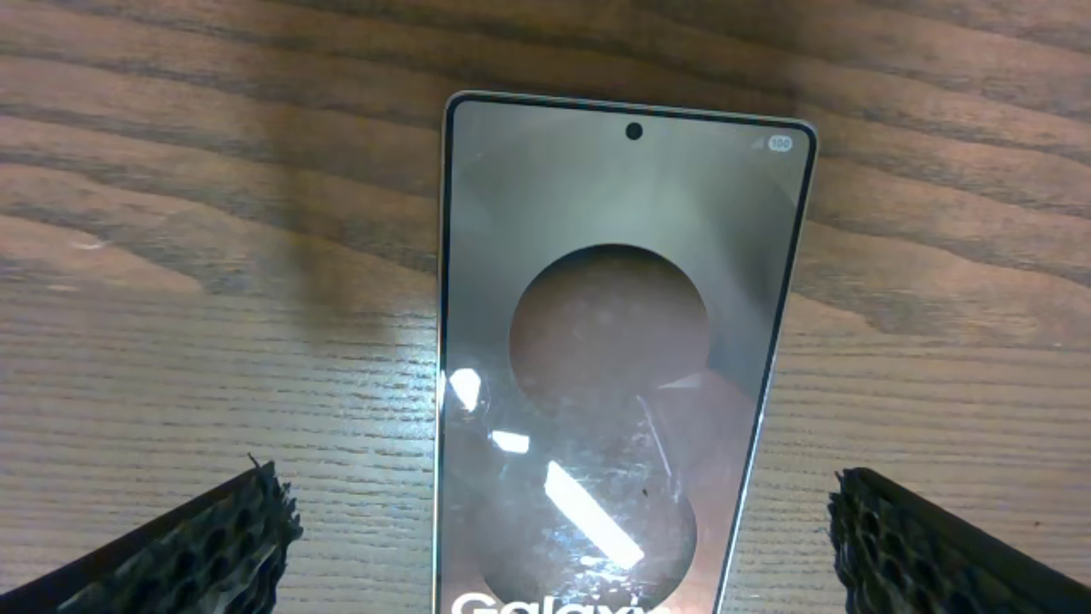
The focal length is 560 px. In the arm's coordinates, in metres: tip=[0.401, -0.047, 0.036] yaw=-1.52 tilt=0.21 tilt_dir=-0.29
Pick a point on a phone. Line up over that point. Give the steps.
Phone: pixel (623, 207)
Going straight down, the gripper lands at: (533, 397)
Gap right in the image ≈ 0.020 m
Gap up in the image ≈ 0.047 m
Image right, in the arm's axes = (cos(yaw), sin(yaw)) = (cos(-1.52), sin(-1.52)) = (0.051, -0.999)
Image up, in the arm's axes = (-sin(yaw), cos(yaw)) = (0.999, 0.051)
Move = gap right · image right + gap up · image up = 0.020 · (0.051, -0.999) + 0.047 · (0.999, 0.051) = (0.048, -0.018) m
New position = tip + move = (0.401, -0.047) + (0.048, -0.018) = (0.449, -0.065) m
Distance to move = √(0.048² + (-0.018)²) = 0.051 m
Already lined up (within 0.02 m)? 0.051 ≥ 0.02, so no
